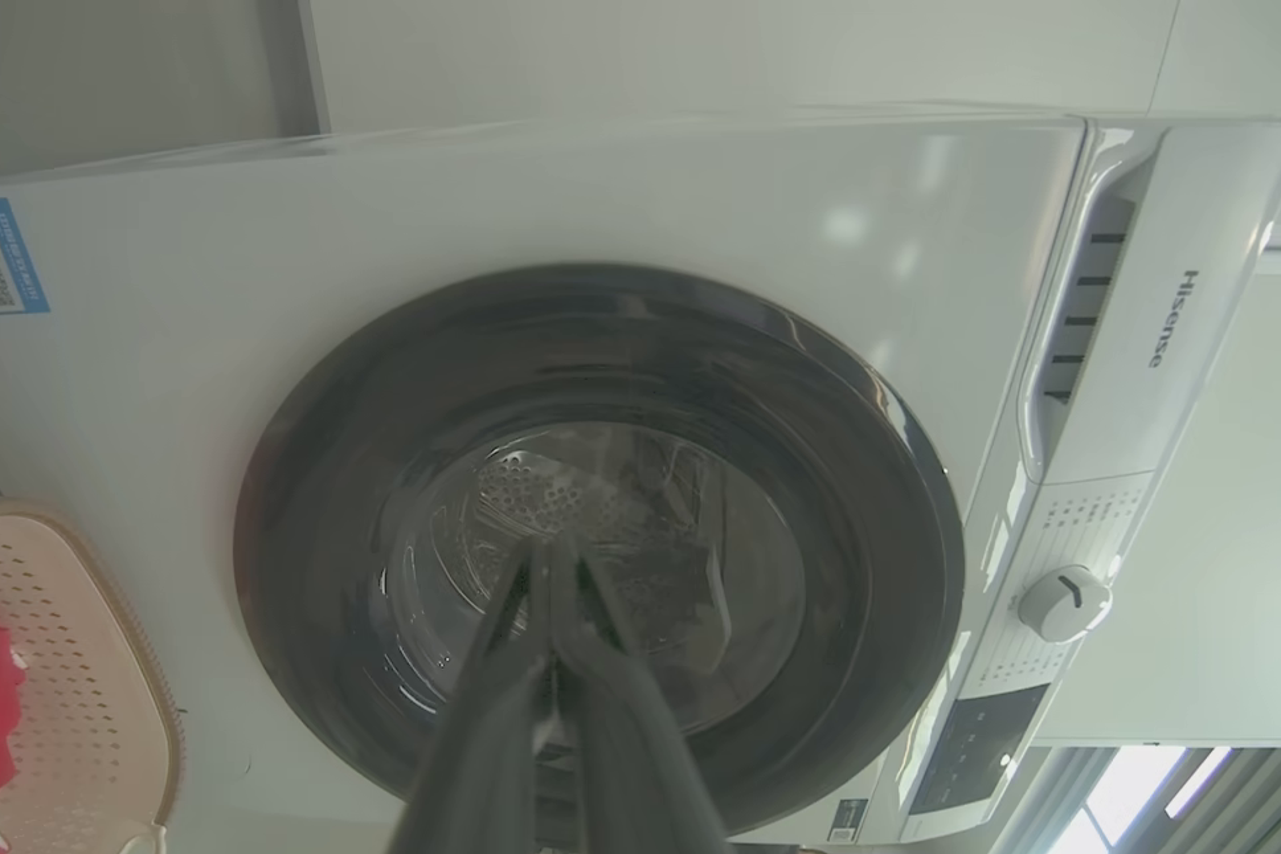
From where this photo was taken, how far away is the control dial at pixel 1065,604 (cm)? 45.0
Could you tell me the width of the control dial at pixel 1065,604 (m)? 0.054
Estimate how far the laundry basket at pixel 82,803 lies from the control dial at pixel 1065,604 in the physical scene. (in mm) 762
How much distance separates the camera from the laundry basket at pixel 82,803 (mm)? 505
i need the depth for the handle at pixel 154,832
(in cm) 50.0
